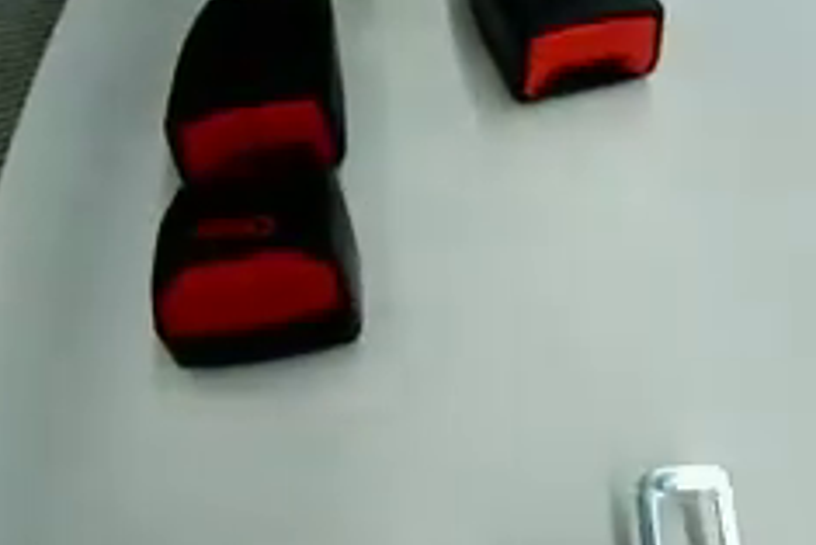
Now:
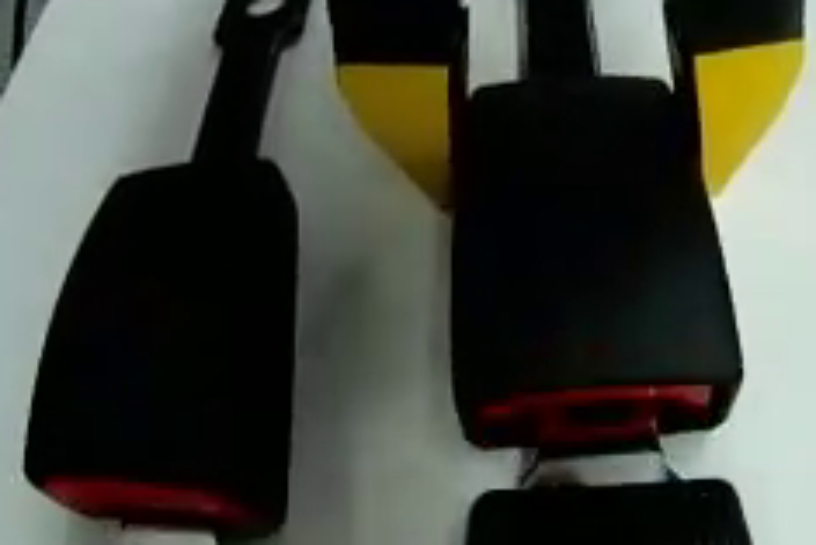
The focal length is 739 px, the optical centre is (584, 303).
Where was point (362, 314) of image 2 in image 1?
[363, 79]
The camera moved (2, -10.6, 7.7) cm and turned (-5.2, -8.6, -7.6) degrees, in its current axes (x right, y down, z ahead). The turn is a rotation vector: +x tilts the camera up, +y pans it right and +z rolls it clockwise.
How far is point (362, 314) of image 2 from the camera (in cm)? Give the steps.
In image 1: (363, 79)
Lens distortion: too large to triangulate
Depth by eye ≈ 15.5 cm
